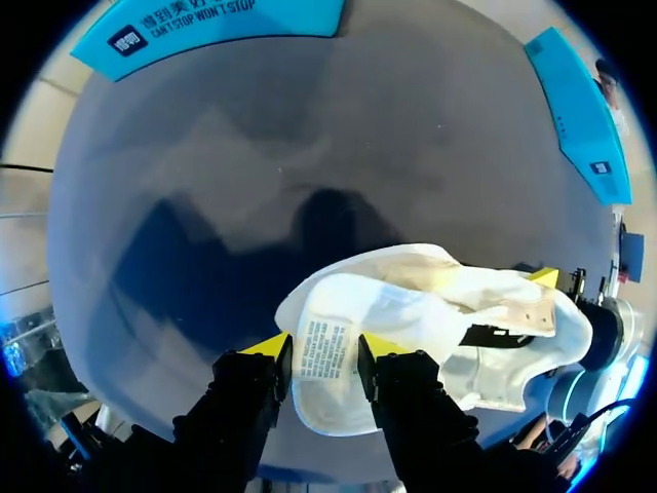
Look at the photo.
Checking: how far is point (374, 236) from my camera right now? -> 17.3 centimetres
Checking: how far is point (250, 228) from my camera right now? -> 16.8 centimetres
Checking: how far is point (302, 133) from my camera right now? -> 16.1 centimetres
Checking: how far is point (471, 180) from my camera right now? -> 17.1 centimetres
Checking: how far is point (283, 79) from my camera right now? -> 15.3 centimetres
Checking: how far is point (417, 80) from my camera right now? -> 15.7 centimetres
